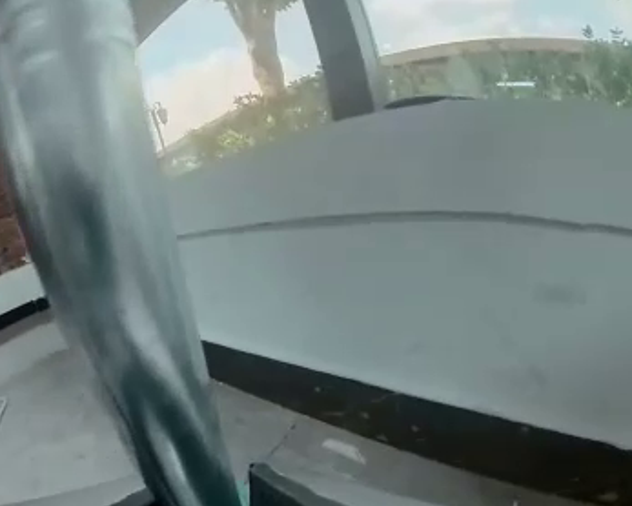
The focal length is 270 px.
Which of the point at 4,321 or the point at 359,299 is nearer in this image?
the point at 359,299

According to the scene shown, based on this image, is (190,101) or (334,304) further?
(190,101)

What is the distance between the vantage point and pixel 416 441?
30.1 cm

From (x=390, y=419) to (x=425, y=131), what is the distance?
1.024 ft

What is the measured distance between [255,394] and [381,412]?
22.1 centimetres

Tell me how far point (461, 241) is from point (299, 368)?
10.12 inches

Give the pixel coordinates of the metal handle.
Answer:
(86,179)

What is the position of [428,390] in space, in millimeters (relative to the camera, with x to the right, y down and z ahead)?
(136, 146, 292)

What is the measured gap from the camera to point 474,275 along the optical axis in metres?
0.253

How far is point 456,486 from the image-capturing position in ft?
0.826

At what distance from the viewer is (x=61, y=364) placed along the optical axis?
1.727 ft

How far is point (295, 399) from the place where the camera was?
0.382 metres

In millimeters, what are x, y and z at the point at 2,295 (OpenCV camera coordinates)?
(-1968, 134, 1020)

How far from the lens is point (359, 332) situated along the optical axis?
1.055ft

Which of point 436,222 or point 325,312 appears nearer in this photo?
point 436,222

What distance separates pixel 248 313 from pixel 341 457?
0.244 m

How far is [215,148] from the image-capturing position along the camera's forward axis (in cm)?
78.7

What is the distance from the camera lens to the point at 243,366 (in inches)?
16.76
